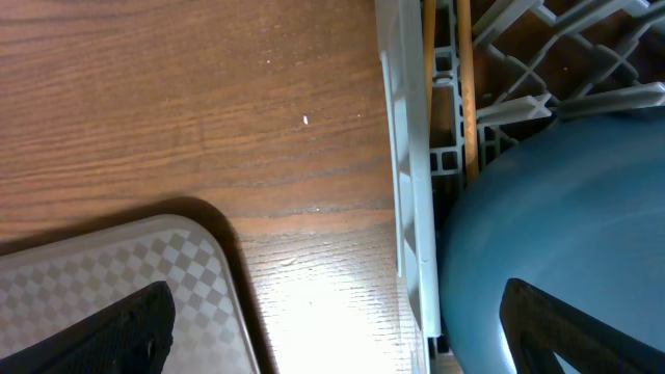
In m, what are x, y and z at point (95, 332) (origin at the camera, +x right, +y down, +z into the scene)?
(-0.046, 0.029, 0.066)

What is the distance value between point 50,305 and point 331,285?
10.21 inches

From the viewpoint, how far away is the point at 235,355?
0.286 metres

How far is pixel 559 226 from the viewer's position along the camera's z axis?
0.147m

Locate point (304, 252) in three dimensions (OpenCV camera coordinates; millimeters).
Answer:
(-20, 54, 270)

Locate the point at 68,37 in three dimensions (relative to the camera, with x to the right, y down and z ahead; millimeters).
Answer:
(-216, -122, 276)

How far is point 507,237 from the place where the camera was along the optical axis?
15.9cm

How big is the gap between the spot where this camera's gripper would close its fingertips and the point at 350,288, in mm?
181

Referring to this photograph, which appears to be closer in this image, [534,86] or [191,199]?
[534,86]

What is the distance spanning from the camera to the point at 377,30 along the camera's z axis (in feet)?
0.799

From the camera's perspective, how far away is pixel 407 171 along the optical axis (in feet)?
0.543

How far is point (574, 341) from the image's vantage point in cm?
6.8

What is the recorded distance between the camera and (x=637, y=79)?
0.676 ft

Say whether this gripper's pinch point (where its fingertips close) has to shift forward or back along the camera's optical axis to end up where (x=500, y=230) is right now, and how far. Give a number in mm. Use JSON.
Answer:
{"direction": "forward", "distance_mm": 68}

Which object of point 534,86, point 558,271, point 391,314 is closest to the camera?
point 558,271

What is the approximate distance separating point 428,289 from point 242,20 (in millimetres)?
230

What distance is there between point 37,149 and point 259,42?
0.218 metres

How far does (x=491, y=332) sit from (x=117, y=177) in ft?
0.973

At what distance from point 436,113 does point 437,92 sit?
0.047 ft

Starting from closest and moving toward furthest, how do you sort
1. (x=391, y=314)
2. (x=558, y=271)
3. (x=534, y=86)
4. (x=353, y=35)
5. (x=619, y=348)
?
(x=619, y=348), (x=558, y=271), (x=534, y=86), (x=353, y=35), (x=391, y=314)

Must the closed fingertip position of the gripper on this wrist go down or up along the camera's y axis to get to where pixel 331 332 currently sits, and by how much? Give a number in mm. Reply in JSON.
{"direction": "down", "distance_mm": 86}

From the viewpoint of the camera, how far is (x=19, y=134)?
0.956ft

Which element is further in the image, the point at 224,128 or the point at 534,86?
the point at 224,128

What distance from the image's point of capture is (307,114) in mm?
258

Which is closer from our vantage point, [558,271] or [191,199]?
[558,271]

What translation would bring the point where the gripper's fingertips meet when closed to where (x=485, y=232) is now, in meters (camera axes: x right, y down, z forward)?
(0.079, -0.011, 0.074)

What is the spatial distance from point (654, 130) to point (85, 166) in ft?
1.239
